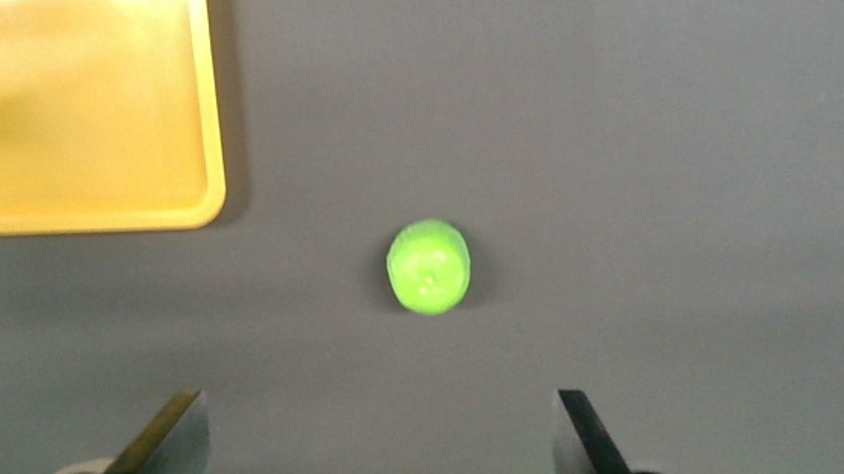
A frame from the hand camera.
- Length of the straight line joining the tray at (x=69, y=78) and the apple at (x=430, y=267) (cm)? Return JSON.
- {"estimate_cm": 35.3}
- width of the apple at (x=430, y=267) (cm)? Return JSON.
- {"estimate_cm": 7.0}
- Find the depth of the tray at (x=69, y=78). (Unit: cm) Return JSON.
- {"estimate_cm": 50.9}
